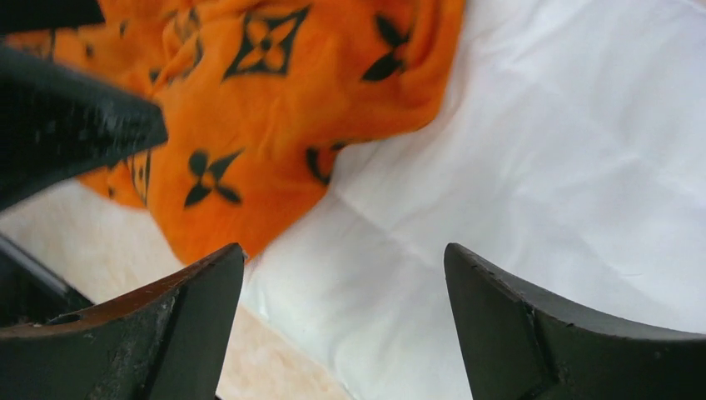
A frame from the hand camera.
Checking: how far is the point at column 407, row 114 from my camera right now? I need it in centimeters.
approximately 21.3 centimeters
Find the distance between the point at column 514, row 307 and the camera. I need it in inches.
approximately 3.4 inches
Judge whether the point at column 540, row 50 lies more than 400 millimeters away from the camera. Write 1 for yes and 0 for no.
0
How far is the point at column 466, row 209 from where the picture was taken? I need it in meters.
approximately 0.217 meters
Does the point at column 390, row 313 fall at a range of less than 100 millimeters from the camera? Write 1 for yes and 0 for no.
0
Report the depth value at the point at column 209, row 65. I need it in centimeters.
approximately 26.0 centimeters
